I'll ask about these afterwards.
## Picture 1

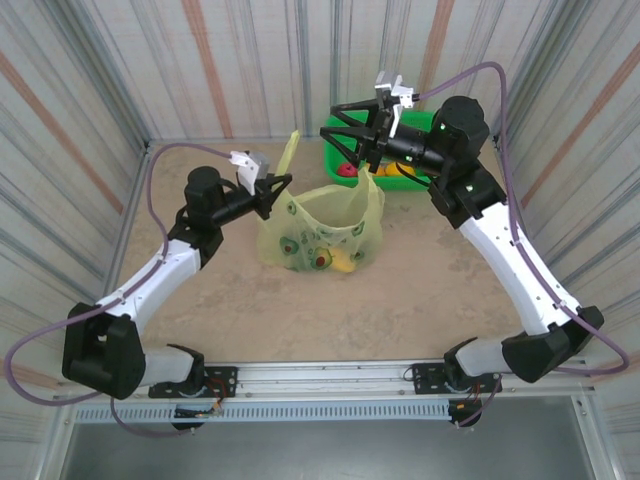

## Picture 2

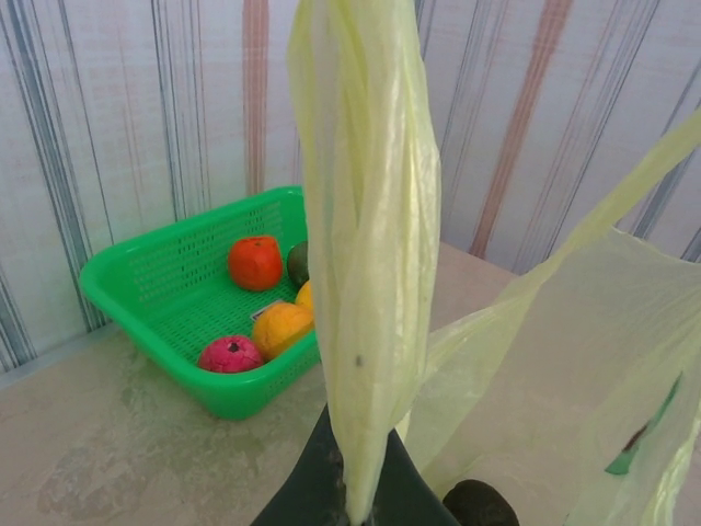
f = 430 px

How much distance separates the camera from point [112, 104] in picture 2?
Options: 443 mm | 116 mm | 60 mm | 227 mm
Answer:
443 mm
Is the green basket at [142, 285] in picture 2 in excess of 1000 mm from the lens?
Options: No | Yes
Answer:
No
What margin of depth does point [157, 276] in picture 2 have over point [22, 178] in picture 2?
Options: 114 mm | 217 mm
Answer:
114 mm
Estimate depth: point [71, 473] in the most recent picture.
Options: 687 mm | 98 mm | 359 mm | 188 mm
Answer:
359 mm
